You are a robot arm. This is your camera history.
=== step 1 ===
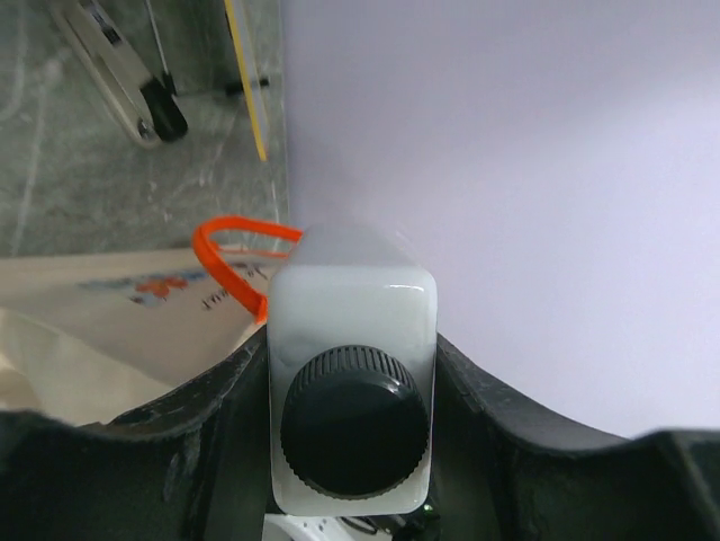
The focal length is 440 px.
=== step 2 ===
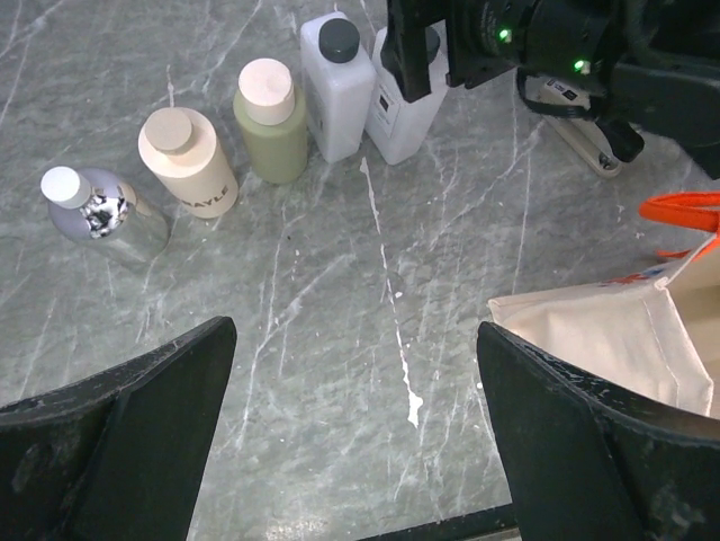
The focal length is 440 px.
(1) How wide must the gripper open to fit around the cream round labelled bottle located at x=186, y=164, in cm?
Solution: Approximately 6.9 cm.
